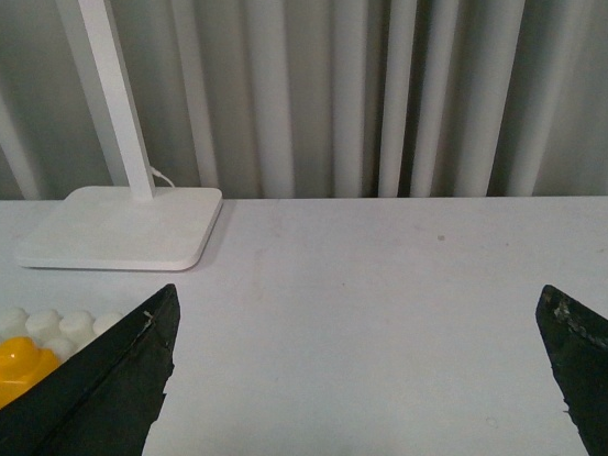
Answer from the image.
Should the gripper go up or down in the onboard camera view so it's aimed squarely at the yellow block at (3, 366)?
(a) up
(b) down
b
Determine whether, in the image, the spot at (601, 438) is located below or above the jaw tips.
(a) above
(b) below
b
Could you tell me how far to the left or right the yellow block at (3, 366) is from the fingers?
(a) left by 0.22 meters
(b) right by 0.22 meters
a
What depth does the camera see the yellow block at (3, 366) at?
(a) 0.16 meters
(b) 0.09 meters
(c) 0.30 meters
c
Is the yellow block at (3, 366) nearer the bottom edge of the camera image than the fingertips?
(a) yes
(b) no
a
